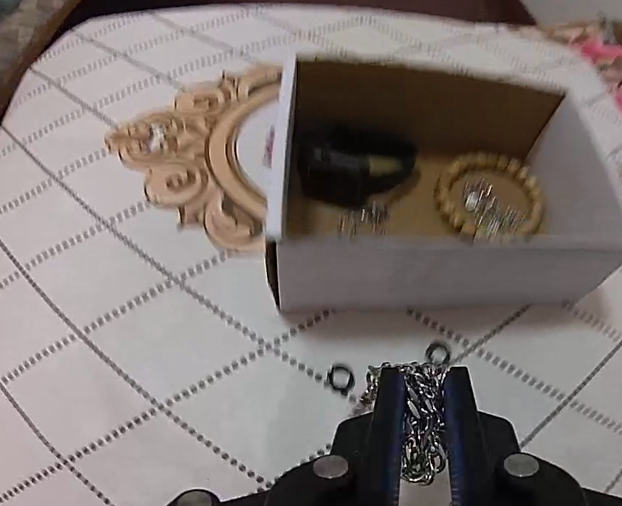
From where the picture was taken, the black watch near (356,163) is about 9.4 in away.
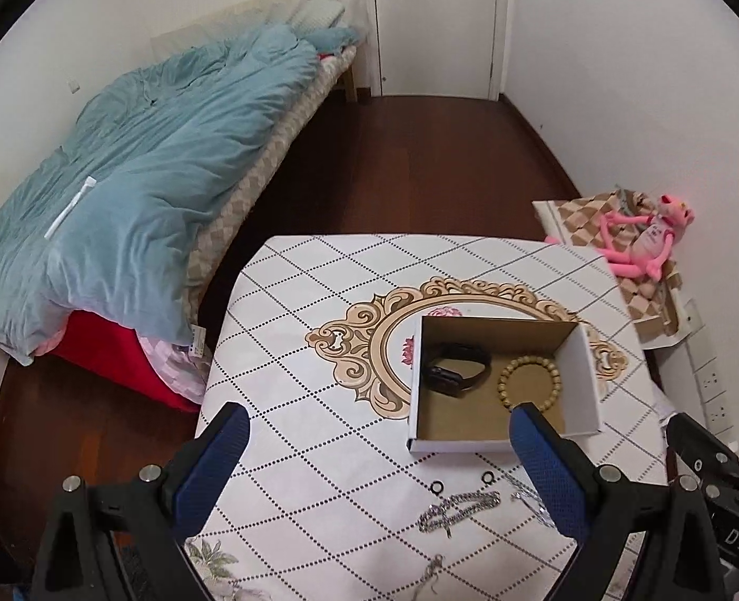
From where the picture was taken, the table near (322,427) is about 12.7 in away.
